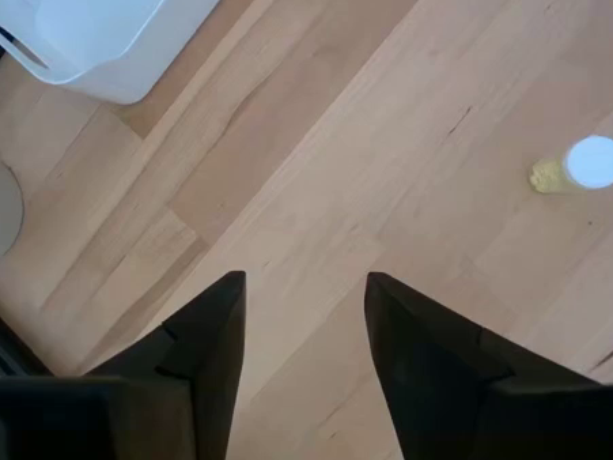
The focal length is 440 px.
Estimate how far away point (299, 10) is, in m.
0.314
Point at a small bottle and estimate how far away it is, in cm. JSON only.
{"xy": [589, 169], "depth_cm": 22.2}
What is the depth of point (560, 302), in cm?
27.9
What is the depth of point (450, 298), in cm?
29.3
